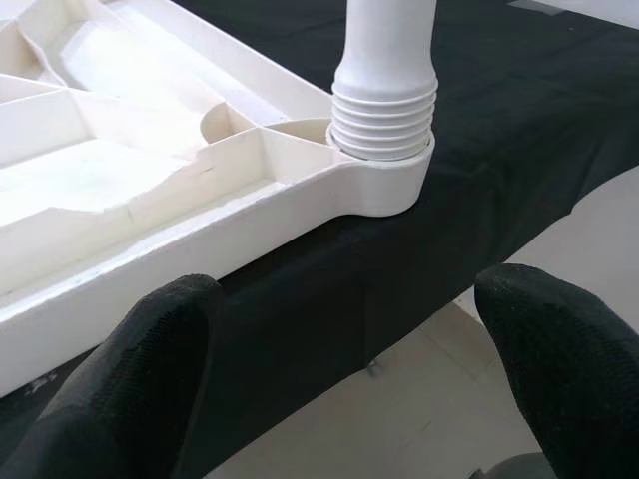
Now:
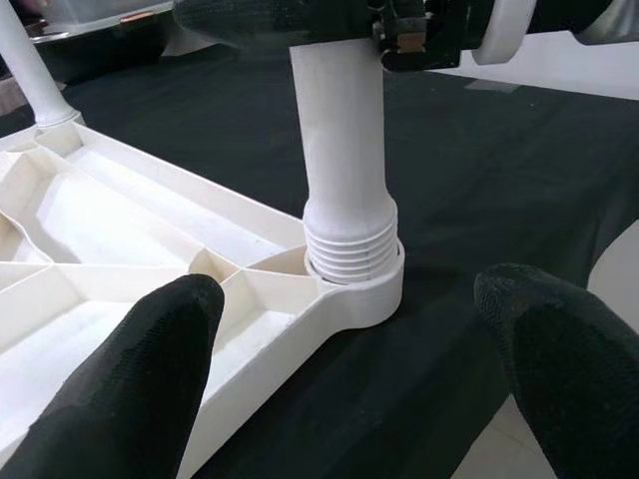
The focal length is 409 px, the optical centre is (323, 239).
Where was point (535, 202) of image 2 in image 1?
[554, 117]
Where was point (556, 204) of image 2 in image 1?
[575, 122]
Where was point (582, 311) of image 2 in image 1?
on the gripper
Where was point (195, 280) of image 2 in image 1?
on the gripper
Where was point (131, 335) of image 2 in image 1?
on the gripper
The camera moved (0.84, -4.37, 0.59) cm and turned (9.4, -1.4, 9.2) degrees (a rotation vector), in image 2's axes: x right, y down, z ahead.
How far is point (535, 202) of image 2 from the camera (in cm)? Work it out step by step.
In image 1: (554, 117)
Lens distortion: small
With the camera's turn undone = (554, 117) rotated by (-9.4, 1.4, -9.2) degrees = (541, 151)
Disparity in y = 151 − 202 = -51 px
Pixels from centre = 151 − 239 = -88 px
Depth = (focal length × move down − pixels from centre × move ahead) ÷ disparity = (409 × (-4.37) − (-88) × 0.59) ÷ (-51) = (-1787.33 − (-51.92)) ÷ (-51) = -1735.41 ÷ (-51) = 34.0 cm
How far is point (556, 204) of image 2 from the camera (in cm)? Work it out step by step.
In image 1: (575, 122)
Lens distortion: small
With the camera's turn undone = (575, 122) rotated by (-9.4, 1.4, -9.2) degrees = (562, 152)
Disparity in y = 152 − 204 = -52 px
Pixels from centre = 152 − 239 = -87 px
Depth = (focal length × move down − pixels from centre × move ahead) ÷ disparity = (409 × (-4.37) − (-87) × 0.59) ÷ (-52) = (-1787.33 − (-51.33)) ÷ (-52) = -1736 ÷ (-52) = 33.4 cm
